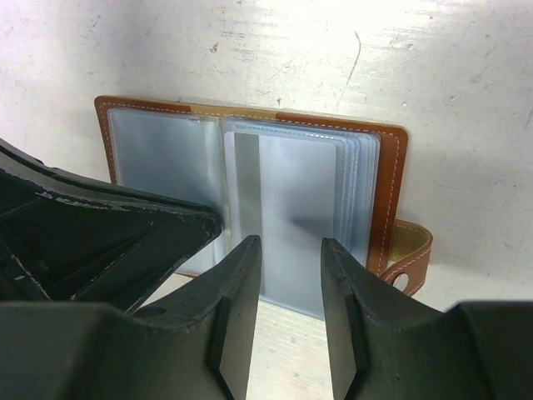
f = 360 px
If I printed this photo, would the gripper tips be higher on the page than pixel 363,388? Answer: Yes.
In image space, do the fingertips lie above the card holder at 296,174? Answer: No.
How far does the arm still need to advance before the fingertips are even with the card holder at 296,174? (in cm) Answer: Looks like 2.9 cm.
